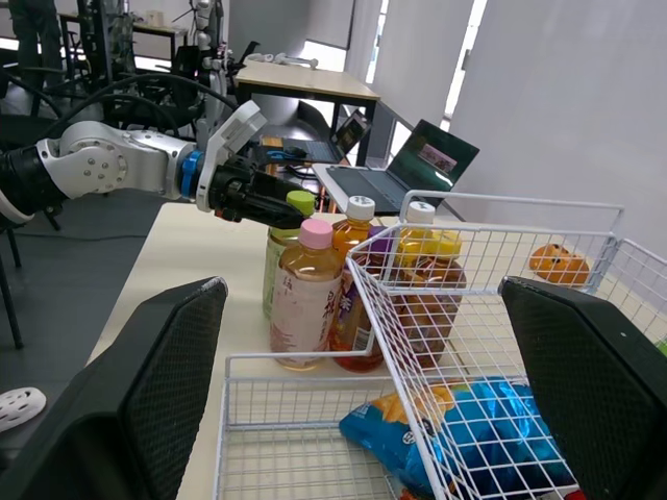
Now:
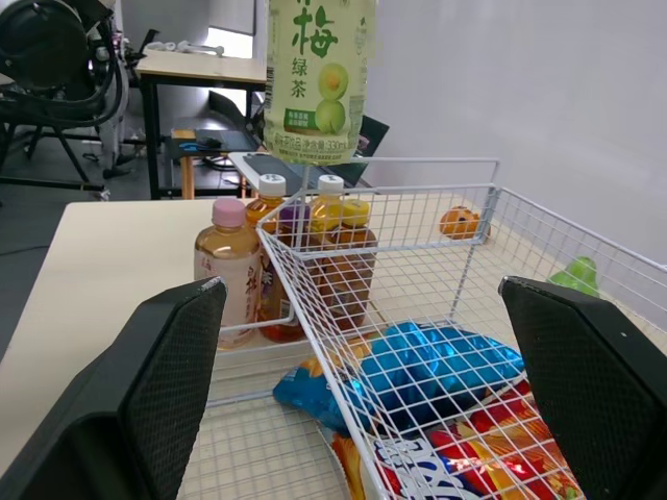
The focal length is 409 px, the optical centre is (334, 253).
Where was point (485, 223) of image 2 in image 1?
[597, 275]
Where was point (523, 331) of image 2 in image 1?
on the gripper
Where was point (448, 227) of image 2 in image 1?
[542, 268]
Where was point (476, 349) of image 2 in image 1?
hidden
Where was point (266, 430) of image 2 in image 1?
[329, 465]
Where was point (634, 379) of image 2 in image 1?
on the gripper
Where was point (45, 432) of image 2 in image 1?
on the gripper
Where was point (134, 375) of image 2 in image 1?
on the gripper
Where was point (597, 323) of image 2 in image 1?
on the gripper
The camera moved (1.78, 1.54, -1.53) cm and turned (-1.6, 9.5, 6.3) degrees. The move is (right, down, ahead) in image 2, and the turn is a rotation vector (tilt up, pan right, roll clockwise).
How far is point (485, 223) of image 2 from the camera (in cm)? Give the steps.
Match in image 1: (597, 275)
Lens distortion: small
Without the rotation = (597, 275) rotated by (1.6, -9.5, -6.3) degrees = (510, 239)
Shift in x = 510 - 485 = 25 px
Pixels from centre = 510 - 334 = 176 px
Depth = (focal length · move right - pixels from centre · move ahead) / shift = (409 · 1.78 - 176 · (-1.53)) / 25 = (728.02 - (-269.28)) / 25 = 997.3 / 25 = 39.9 cm
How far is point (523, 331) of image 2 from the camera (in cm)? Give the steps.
Match in image 1: it moves with the camera, so can't triangulate
Depth by eye ≈ 9.4 cm
